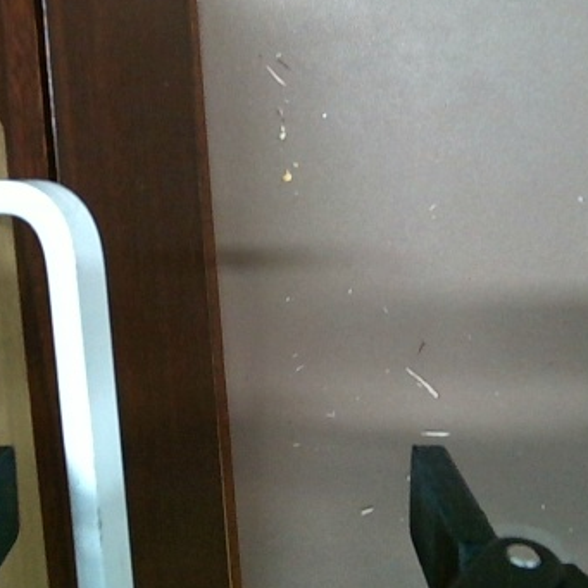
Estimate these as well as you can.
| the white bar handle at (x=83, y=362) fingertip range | 5 cm. |
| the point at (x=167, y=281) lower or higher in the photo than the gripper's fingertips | Higher. |
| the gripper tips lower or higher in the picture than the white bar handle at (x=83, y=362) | Lower. |
